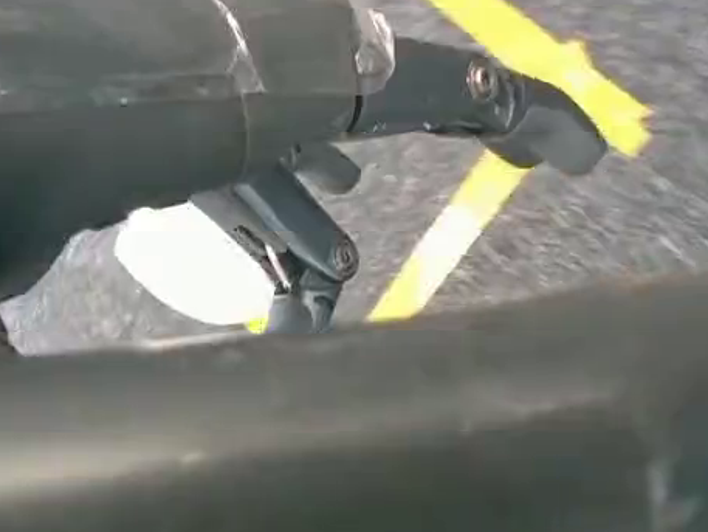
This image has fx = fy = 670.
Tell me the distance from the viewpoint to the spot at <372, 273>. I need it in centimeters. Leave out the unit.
65.2
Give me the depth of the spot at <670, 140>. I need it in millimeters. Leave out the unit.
489
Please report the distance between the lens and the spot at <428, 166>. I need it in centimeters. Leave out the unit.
60.6
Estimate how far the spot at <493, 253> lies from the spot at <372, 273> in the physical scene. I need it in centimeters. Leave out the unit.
12.8
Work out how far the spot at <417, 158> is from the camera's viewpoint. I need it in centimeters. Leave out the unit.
61.1
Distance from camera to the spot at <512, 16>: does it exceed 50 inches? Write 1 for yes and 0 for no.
0
